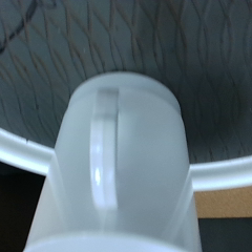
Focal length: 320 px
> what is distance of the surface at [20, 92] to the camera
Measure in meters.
It's roughly 0.174 meters from the lens.
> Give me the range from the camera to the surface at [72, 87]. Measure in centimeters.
It's roughly 17.0 centimeters from the lens.
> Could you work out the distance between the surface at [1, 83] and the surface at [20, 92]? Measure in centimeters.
Straight line: 1.1 centimeters.
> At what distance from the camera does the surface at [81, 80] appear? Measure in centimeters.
That's 16.5 centimeters.
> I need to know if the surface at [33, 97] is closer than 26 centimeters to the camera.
yes
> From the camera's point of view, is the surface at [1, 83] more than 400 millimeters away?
no
